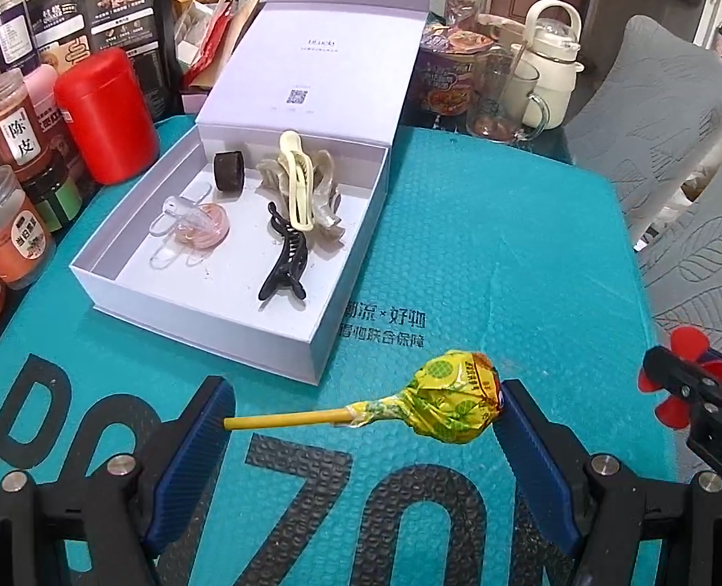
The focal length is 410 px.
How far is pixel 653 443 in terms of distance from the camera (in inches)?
9.77

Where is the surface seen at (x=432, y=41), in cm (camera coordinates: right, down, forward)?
(9.9, -34.5, 47.4)

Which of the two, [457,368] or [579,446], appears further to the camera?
[457,368]

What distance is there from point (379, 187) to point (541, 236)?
6.76 inches

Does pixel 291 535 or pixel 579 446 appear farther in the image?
pixel 291 535

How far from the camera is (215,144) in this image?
41.6cm

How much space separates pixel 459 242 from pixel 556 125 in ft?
1.071

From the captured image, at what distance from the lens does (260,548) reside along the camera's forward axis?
21.5cm

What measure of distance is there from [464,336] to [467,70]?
0.373m

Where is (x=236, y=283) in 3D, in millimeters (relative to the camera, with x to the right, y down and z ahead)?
(-107, -7, 338)

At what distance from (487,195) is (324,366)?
25.4cm

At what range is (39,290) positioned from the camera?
1.071 ft

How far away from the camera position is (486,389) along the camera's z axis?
102 millimetres

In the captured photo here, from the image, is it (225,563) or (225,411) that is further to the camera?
(225,563)

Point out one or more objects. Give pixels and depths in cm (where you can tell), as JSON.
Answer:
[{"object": "open white box", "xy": [317, 317]}, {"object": "teal mat", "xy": [494, 249], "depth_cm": 37.0}]

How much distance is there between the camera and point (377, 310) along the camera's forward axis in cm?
32.9

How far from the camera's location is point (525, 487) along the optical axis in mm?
87

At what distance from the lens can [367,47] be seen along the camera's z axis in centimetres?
40.1
